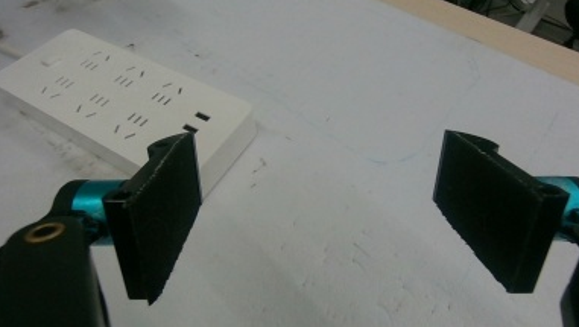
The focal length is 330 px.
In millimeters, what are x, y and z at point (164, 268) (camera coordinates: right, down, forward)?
(-33, 28, 87)

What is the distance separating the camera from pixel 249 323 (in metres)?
0.191

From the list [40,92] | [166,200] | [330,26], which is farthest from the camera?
[330,26]

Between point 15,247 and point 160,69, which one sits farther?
point 160,69

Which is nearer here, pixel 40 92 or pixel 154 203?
pixel 154 203

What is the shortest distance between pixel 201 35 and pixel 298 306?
0.291 metres

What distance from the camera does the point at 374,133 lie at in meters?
0.274

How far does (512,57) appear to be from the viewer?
0.328m

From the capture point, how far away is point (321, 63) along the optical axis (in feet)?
1.070

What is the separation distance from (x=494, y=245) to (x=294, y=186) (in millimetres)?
167

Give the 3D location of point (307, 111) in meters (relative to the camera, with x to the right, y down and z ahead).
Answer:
(0.016, -0.045, 0.289)

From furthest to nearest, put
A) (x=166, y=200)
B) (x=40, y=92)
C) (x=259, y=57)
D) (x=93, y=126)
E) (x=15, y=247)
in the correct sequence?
1. (x=259, y=57)
2. (x=40, y=92)
3. (x=93, y=126)
4. (x=166, y=200)
5. (x=15, y=247)

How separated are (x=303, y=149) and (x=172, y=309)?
146mm

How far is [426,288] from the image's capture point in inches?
7.93

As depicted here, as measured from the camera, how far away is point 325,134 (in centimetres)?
27.4

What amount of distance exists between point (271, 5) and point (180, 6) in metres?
0.107

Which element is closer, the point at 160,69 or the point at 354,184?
the point at 354,184

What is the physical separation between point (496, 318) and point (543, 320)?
2.7 cm

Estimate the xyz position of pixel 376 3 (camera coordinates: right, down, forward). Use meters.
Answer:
(0.100, -0.184, 0.382)

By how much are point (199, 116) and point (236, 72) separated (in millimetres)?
92

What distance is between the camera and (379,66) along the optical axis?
32.1cm

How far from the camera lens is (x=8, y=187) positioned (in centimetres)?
24.5

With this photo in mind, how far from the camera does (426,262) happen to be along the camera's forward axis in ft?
0.693
